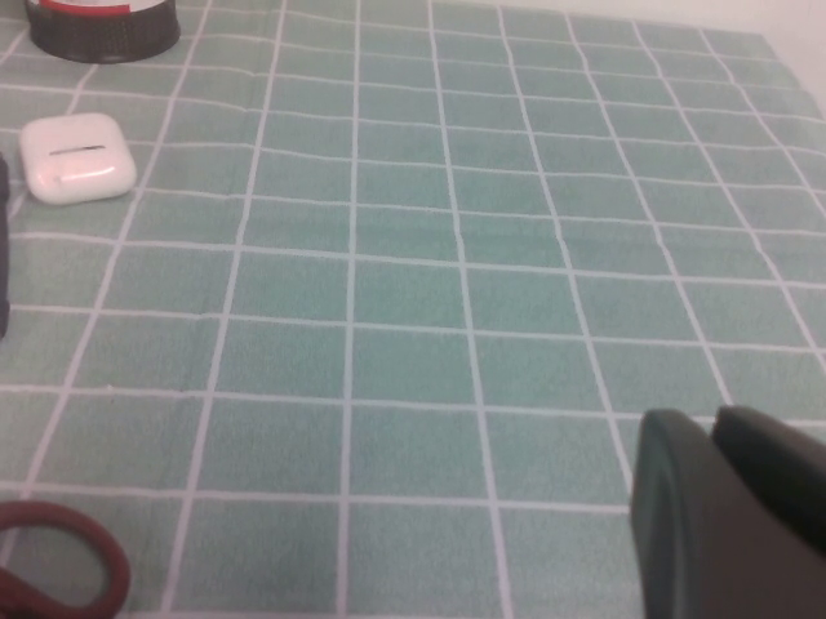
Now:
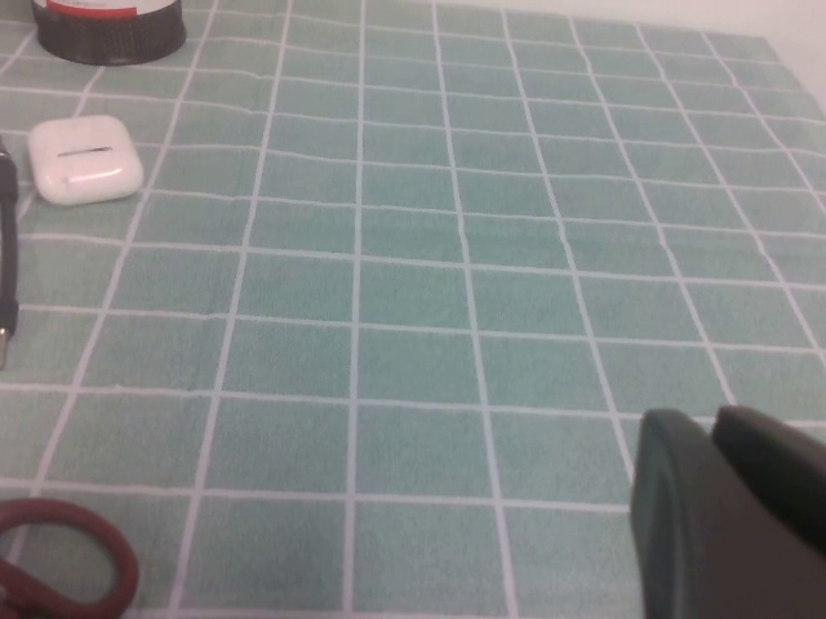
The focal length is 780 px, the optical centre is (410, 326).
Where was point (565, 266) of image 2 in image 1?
[561, 265]
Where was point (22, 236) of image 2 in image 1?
[13, 236]
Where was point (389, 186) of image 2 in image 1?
[384, 184]
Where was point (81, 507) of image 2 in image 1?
[72, 509]
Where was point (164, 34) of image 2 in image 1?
[158, 31]
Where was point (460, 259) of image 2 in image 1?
[455, 258]
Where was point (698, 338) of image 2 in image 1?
[695, 337]
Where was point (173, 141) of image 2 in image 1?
[167, 139]
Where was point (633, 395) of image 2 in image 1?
[629, 395]
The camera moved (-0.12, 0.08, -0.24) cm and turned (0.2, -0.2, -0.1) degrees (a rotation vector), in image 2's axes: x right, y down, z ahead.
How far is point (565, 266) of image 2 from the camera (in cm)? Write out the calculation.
Match in image 1: (561, 265)
Lens distortion: small
With the camera's turn undone = (561, 265) rotated by (-0.2, 0.2, 0.1) degrees = (564, 268)
Disparity in y = 268 − 266 = 2 px, too small to triangulate
Depth by eye ≈ 40.5 cm
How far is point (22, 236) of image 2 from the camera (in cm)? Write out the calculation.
Match in image 1: (13, 236)
Lens distortion: small
With the camera's turn undone = (13, 236) rotated by (-0.2, 0.2, 0.1) degrees = (17, 238)
Disparity in x = 17 − 22 = -5 px, too small to triangulate
Depth by eye ≈ 37.9 cm
